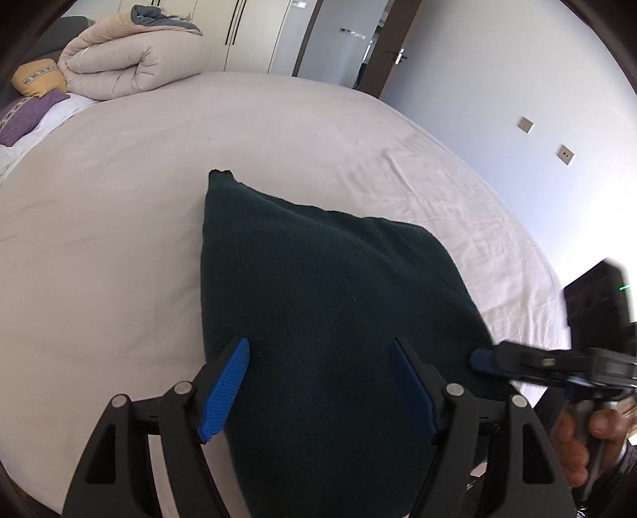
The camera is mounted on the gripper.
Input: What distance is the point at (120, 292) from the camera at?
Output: about 15.3 cm
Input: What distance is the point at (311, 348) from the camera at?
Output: about 13.2 cm
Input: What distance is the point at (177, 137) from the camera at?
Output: about 32.7 cm
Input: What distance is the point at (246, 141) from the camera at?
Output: about 35.9 cm
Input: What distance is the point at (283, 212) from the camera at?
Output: about 19.7 cm
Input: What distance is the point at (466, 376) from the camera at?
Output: about 15.2 cm
